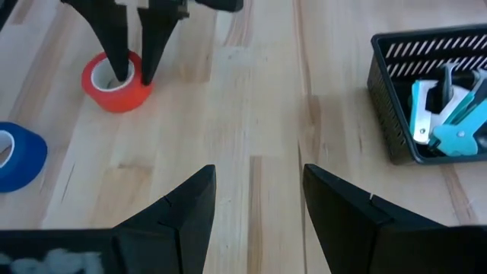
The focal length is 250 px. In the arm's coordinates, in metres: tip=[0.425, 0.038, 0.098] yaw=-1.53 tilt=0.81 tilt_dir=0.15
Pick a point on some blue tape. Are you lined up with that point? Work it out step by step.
Blue tape: pixel (23, 164)
Spot straight below the gripper: (269, 213)
Gap right in the image ≈ -0.212 m
Gap up in the image ≈ 0.039 m
Image right, in the arm's axes = (cos(yaw), sin(yaw)) = (cos(-1.53), sin(-1.53)) = (0.041, -0.999)
Image up, in the arm's axes = (-sin(yaw), cos(yaw)) = (0.999, 0.041)
Move = gap right × image right + gap up × image up = -0.212 × (0.041, -0.999) + 0.039 × (0.999, 0.041) = (0.030, 0.213) m
Goal = tip + move = (0.425, 0.038) + (0.030, 0.213) = (0.455, 0.251) m
Length of the move = √(0.030² + 0.213²) = 0.215 m
Lined up (within 0.02 m)? 0.215 ≥ 0.02, so no
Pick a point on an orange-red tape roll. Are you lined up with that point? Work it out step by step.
Orange-red tape roll: pixel (119, 99)
Spot straight below the gripper: (269, 213)
Gap right in the image ≈ -0.139 m
Gap up in the image ≈ 0.104 m
Image right, in the arm's axes = (cos(yaw), sin(yaw)) = (cos(-1.53), sin(-1.53)) = (0.041, -0.999)
Image up, in the arm's axes = (-sin(yaw), cos(yaw)) = (0.999, 0.041)
Move = gap right × image right + gap up × image up = -0.139 × (0.041, -0.999) + 0.104 × (0.999, 0.041) = (0.098, 0.143) m
Goal = tip + move = (0.425, 0.038) + (0.098, 0.143) = (0.523, 0.181) m
Length of the move = √(0.098² + 0.143²) = 0.173 m
Lined up (within 0.02 m)? 0.173 ≥ 0.02, so no
